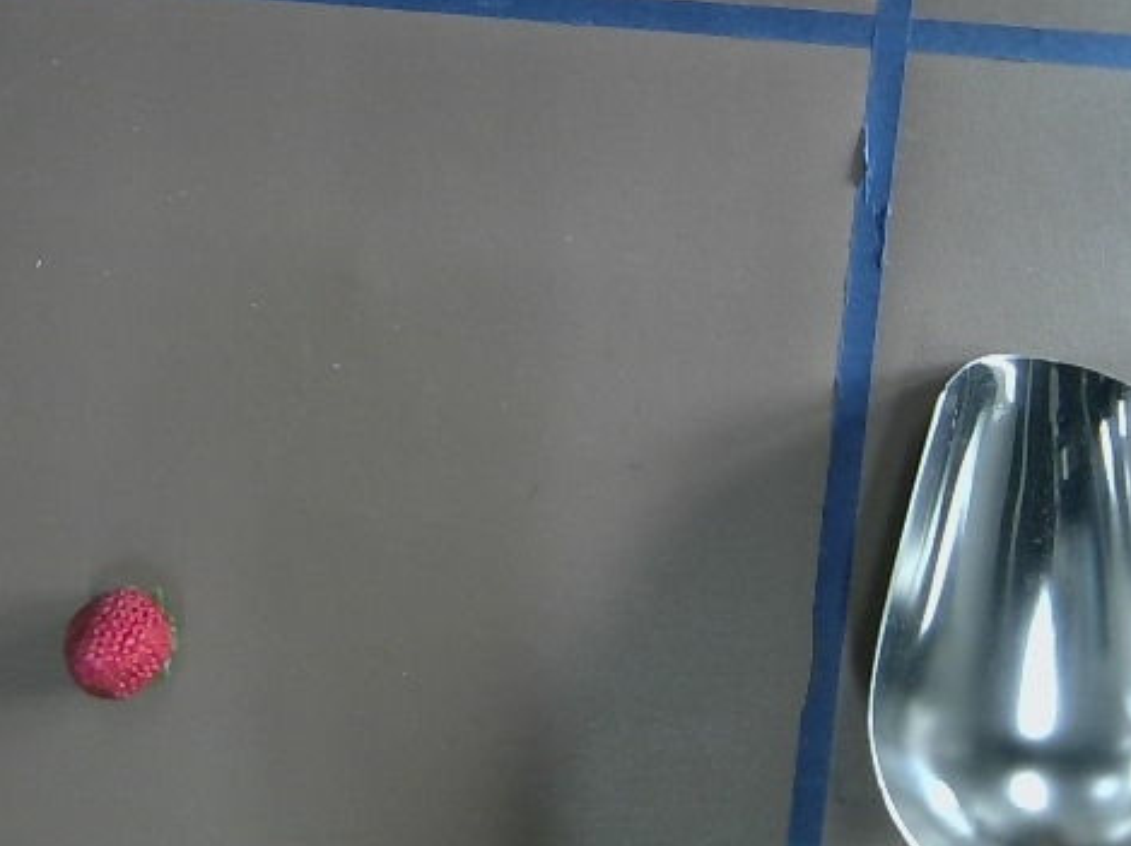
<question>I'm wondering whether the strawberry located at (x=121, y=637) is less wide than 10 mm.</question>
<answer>nope</answer>
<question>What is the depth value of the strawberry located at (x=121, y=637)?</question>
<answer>Its depth is about 327 mm.</answer>
